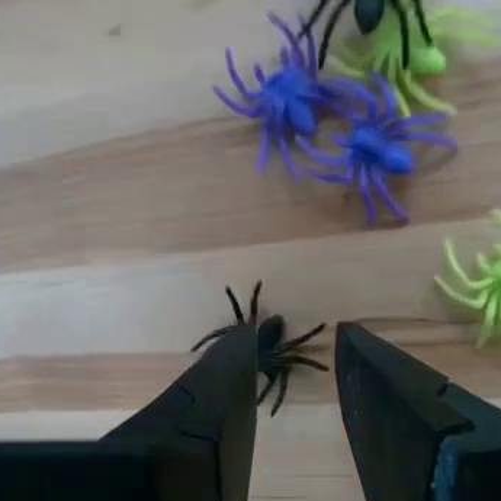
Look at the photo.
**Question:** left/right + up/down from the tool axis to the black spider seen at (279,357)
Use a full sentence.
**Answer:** The alignment correction needed for the black spider seen at (279,357) in the end effector's frame is 0.5 cm left and 1.0 cm down.

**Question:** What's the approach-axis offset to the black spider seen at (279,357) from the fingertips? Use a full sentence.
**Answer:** The along-axis distance from the fingertips to the black spider seen at (279,357) works out to 0.8 cm.

